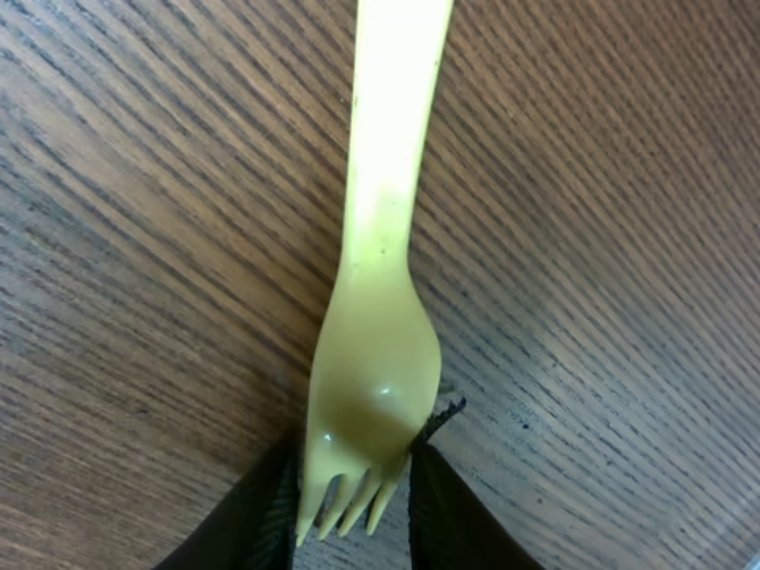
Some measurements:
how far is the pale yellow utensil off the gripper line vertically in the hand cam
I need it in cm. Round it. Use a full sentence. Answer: On the wrist cam picture, the pale yellow utensil is away from where the fingers aim, vertically, by 2 centimetres up.
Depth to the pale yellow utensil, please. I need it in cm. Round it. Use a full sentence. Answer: From where the picture was taken, the pale yellow utensil is about 9 centimetres away.
